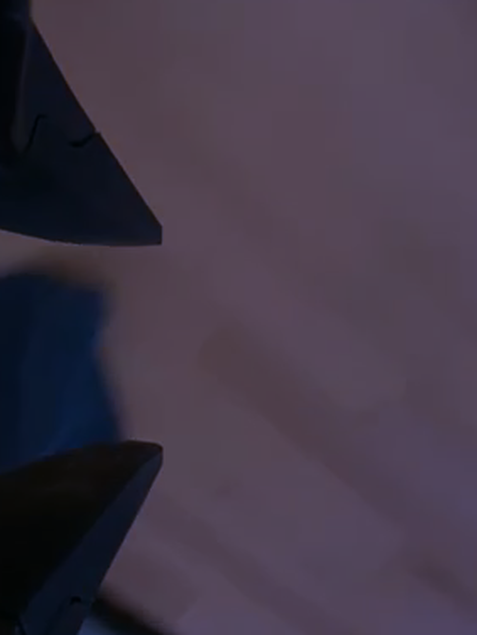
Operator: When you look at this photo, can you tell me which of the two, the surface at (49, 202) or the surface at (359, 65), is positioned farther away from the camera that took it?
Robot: The surface at (359, 65)
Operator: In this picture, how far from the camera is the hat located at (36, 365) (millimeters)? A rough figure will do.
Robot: Roughly 326 millimetres
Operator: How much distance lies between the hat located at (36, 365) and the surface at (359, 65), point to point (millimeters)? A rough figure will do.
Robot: Roughly 269 millimetres
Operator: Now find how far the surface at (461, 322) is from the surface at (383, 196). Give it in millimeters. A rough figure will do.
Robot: Roughly 109 millimetres
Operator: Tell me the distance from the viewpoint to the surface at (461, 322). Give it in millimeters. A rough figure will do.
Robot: Roughly 389 millimetres
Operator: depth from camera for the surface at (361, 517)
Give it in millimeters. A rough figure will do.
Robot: Roughly 435 millimetres
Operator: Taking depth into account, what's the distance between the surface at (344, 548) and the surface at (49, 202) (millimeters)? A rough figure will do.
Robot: Roughly 431 millimetres
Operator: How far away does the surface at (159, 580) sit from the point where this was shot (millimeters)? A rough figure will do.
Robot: Roughly 440 millimetres
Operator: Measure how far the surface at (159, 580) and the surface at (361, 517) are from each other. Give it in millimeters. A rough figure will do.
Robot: Roughly 165 millimetres
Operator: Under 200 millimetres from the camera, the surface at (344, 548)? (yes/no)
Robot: No
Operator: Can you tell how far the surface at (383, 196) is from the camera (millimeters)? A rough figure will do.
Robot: Roughly 355 millimetres
